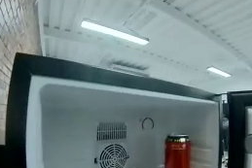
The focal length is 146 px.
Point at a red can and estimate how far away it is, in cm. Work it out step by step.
Position in the image: (178, 156)
Opposite edges: (164, 157), (190, 157)
Size in the image = 190 − 164 = 26 px
Actual size ≈ 6.1 cm
Distance = focal length × actual size ÷ size in the image = 146 × 6.1 ÷ 26 = 34.3 cm
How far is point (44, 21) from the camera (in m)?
2.077
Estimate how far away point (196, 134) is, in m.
0.379
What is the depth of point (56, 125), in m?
0.303
